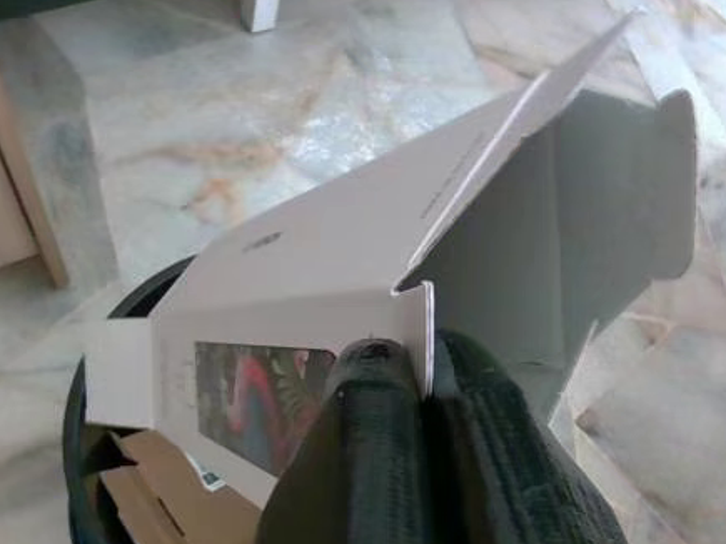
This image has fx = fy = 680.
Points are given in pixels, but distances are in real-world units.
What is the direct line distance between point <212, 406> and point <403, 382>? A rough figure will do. 0.16 m
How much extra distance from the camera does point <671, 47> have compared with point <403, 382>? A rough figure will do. 1.13 m
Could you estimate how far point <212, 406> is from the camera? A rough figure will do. 0.22 m
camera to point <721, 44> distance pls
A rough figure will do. 1.25 m
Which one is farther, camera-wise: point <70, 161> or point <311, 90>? point <311, 90>
